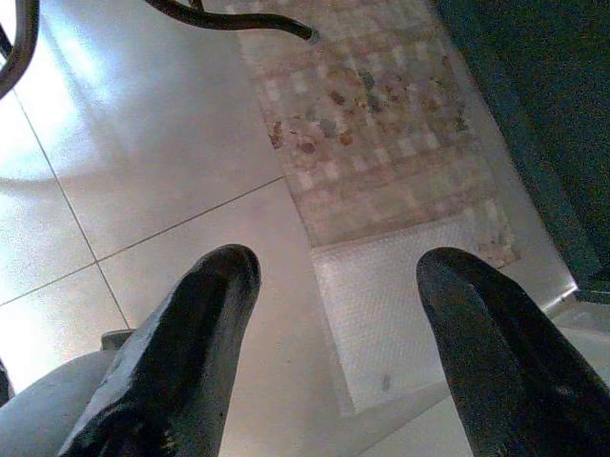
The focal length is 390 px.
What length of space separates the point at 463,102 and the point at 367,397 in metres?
0.600

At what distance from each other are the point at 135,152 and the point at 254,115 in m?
0.212

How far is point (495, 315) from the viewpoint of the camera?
69mm

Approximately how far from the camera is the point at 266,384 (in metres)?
0.647

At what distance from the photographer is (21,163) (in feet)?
1.982

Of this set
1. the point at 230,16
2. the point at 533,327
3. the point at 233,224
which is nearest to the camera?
the point at 533,327

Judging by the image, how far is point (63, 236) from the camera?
60.7 centimetres

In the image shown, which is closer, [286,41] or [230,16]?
[230,16]

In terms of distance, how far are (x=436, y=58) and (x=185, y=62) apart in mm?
487

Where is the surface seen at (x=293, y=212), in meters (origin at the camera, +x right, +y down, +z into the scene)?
(-0.018, -0.023, 0.679)

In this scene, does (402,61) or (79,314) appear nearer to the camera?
(79,314)

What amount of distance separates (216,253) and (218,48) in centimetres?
68.6

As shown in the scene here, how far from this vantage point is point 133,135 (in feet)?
2.098

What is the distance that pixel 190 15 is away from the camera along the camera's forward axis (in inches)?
20.73

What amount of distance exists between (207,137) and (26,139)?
0.282 m

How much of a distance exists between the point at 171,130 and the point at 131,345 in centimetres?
64.7

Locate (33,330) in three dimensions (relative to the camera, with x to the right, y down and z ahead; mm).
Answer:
(-414, 161, 588)

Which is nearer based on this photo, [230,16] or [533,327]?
[533,327]

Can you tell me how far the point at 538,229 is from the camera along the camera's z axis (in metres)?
0.775

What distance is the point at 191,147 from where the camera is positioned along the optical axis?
65.6cm

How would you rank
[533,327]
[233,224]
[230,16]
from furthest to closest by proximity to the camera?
[233,224] > [230,16] > [533,327]

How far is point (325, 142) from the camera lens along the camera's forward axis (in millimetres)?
701

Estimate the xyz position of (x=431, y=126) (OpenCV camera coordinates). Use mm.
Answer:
(252, -196, 747)
